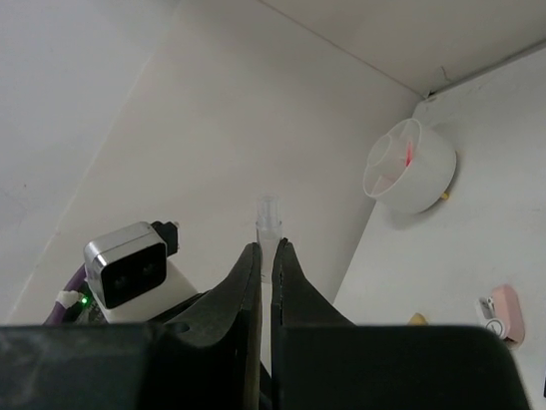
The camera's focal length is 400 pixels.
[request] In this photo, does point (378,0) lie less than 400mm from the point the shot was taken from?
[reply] No.
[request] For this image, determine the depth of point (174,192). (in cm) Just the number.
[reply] 78.8
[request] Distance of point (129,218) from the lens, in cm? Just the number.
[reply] 76.8
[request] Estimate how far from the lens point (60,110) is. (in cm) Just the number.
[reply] 75.9
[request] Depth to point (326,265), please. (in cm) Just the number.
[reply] 84.8
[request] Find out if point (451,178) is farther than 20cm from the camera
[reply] Yes.
